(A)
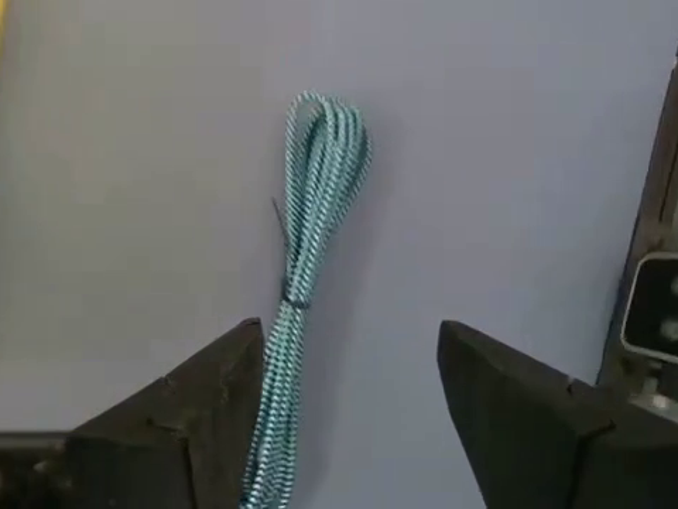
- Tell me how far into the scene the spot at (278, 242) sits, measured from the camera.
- 19.2 centimetres
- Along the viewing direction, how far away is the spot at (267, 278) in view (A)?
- 19.2 centimetres
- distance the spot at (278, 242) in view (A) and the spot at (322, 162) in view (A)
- 3.8 centimetres
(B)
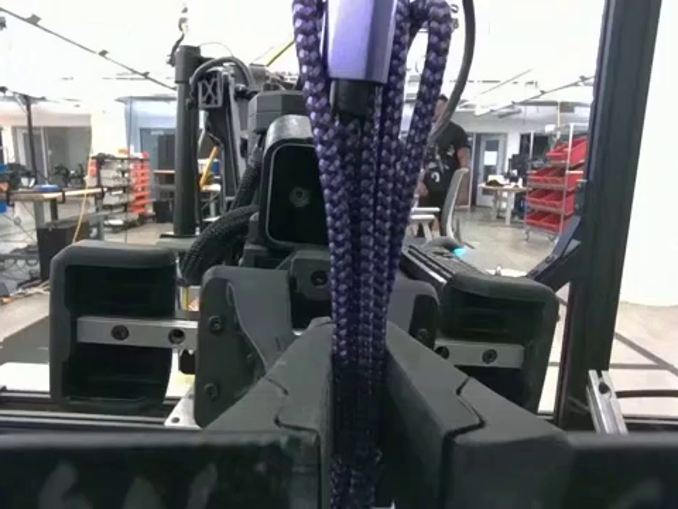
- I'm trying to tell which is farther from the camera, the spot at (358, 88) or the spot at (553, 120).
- The spot at (553, 120)
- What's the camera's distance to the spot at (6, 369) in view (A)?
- 16.8 centimetres
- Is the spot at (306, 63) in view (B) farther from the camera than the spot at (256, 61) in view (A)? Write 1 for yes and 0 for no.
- 0
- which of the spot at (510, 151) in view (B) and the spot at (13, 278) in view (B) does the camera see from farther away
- The spot at (510, 151) in view (B)
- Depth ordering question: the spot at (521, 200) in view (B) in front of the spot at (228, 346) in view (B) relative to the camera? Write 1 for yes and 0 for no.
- 0
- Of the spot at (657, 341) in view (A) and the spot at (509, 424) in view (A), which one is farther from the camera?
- The spot at (657, 341) in view (A)
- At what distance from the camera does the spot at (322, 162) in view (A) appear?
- 18.4 centimetres
